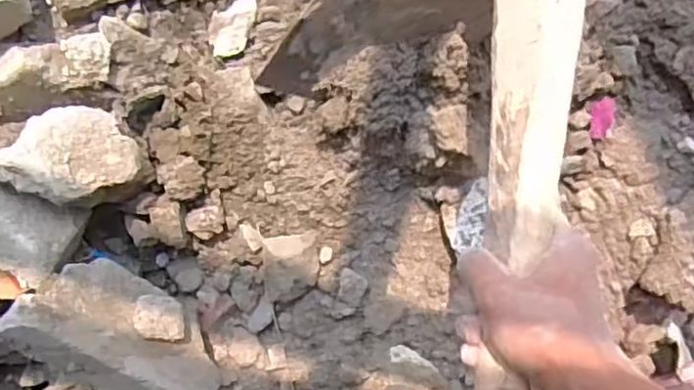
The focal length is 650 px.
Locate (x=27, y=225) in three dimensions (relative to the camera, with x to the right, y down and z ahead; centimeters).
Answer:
(-29.2, 2.7, 56.4)

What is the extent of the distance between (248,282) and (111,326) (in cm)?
16.7

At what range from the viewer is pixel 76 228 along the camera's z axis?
59.9cm

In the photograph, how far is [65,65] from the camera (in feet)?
1.952

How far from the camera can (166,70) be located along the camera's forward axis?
25.30 inches

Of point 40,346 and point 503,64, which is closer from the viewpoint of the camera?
point 503,64

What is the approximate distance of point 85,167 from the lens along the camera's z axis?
55.9 cm

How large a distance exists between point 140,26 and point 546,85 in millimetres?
388

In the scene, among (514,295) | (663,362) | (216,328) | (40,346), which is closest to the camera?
(514,295)

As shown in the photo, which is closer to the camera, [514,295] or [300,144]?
[514,295]

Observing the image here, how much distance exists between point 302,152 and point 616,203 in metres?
0.310

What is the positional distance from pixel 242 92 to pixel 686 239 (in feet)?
1.448

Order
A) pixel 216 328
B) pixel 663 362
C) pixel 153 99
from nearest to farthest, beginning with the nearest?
pixel 153 99 < pixel 216 328 < pixel 663 362

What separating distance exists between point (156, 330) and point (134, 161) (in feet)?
0.532

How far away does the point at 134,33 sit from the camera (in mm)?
622

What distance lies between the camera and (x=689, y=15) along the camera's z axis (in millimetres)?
629

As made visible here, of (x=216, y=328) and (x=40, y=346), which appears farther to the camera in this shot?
(x=216, y=328)

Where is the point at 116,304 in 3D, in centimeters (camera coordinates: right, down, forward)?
(-21.7, 10.3, 58.9)

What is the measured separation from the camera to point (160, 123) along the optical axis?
637 mm

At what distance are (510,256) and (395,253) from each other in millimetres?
299

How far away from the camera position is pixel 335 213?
2.254ft

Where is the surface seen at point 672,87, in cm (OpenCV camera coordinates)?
(29.8, -9.8, 66.6)

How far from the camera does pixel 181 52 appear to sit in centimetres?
64.5
